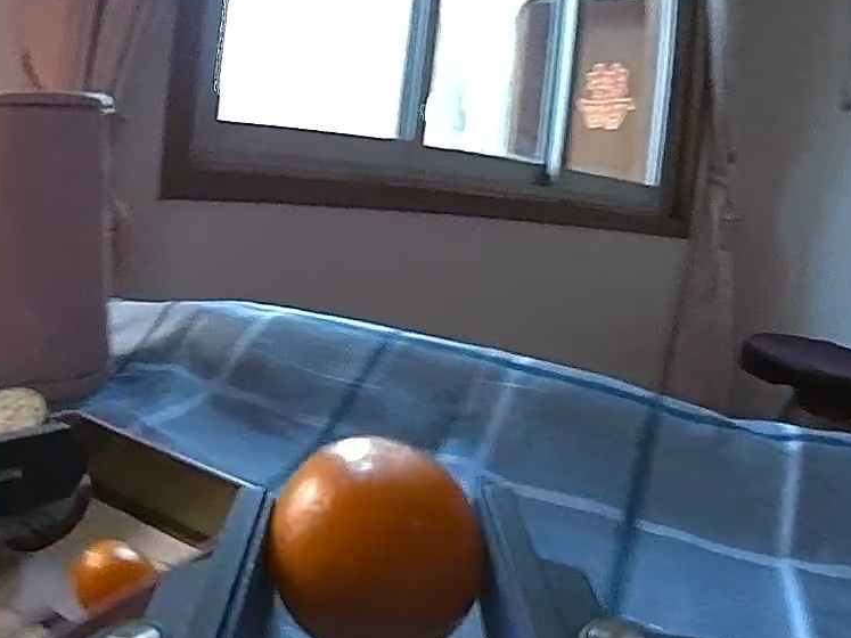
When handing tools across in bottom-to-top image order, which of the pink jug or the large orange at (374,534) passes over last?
the pink jug
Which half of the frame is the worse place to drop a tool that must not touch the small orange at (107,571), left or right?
left
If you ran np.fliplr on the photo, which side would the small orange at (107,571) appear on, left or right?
right
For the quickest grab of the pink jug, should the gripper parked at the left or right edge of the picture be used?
left
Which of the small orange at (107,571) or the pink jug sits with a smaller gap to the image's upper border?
the pink jug
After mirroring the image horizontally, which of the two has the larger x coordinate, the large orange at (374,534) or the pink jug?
the pink jug
